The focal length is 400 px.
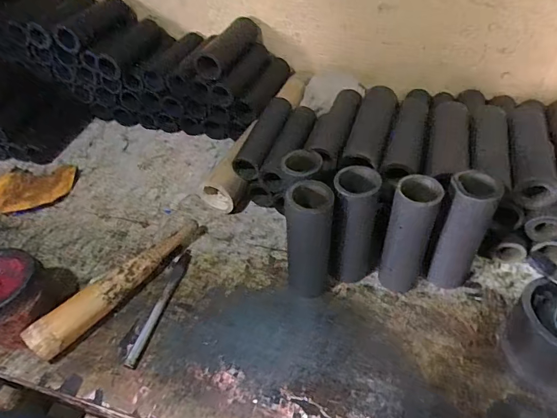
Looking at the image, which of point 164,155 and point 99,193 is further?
point 164,155

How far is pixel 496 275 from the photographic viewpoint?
0.584 m

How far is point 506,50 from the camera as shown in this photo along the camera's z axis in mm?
754

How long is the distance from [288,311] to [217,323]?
0.101 m

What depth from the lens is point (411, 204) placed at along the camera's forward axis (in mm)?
463

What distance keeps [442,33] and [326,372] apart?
0.659 metres

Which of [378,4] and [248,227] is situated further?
[378,4]

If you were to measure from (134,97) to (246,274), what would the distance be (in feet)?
1.699

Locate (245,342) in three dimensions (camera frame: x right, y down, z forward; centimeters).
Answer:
(-4.5, 17.9, 53.8)

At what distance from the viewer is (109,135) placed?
902 millimetres

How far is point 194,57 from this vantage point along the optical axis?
0.761 m

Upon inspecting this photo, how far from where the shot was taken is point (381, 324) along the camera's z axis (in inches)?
21.30

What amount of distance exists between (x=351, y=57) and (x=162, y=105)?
42.1 centimetres

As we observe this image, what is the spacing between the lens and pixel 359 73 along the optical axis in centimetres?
85.7

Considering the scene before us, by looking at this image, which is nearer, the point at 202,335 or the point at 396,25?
the point at 202,335

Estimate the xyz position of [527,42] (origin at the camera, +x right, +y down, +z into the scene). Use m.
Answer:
(0.456, -0.305, 0.733)

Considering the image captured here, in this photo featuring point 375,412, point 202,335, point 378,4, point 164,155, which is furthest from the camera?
point 164,155

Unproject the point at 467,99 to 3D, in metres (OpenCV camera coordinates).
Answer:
(0.388, -0.225, 0.824)

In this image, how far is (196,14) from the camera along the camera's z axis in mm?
907

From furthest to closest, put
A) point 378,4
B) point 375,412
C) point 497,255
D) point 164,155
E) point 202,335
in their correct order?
point 164,155 > point 378,4 > point 497,255 > point 202,335 > point 375,412

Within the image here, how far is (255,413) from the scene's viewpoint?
1.546ft

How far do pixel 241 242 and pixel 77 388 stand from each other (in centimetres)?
30.1

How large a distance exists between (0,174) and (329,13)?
2.382ft
